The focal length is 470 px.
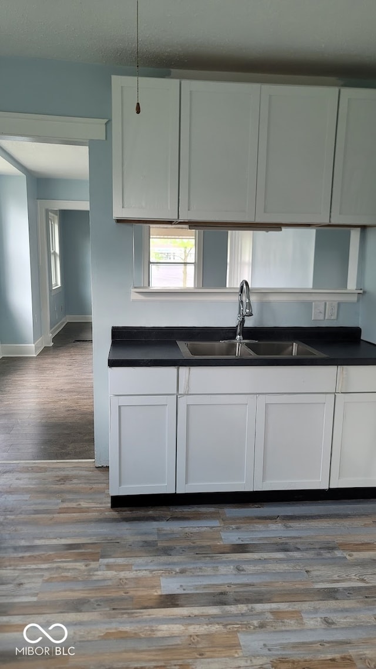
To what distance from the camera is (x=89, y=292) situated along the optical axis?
9391 millimetres

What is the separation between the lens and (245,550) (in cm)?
223

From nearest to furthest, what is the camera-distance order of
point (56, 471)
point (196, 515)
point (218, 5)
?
point (218, 5) < point (196, 515) < point (56, 471)

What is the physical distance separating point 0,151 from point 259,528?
4.21 m

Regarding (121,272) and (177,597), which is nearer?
(177,597)

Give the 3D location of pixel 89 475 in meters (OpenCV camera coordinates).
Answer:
(-0.62, 0.89, 2.96)

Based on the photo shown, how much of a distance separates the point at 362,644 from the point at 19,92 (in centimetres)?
313

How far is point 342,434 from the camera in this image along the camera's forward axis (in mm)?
2625

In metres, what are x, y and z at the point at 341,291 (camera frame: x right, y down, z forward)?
(1.00, -0.28, 3.05)

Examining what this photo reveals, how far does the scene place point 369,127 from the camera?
8.72 feet

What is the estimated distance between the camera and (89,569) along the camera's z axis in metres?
2.06

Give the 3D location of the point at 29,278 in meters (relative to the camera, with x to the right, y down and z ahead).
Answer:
(-2.06, -0.73, 6.08)

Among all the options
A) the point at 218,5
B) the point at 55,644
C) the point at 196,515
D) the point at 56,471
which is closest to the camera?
the point at 55,644

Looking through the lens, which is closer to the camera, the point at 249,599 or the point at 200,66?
the point at 249,599

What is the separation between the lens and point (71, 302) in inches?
368

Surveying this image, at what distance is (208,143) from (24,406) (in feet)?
9.36

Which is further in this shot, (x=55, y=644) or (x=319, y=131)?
(x=319, y=131)

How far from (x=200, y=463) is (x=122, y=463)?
42 centimetres

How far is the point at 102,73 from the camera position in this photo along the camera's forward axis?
107 inches

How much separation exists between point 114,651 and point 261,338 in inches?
75.9

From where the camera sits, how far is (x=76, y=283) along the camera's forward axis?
365 inches

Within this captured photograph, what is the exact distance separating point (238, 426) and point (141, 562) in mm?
838

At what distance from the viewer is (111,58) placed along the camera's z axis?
2.63 m
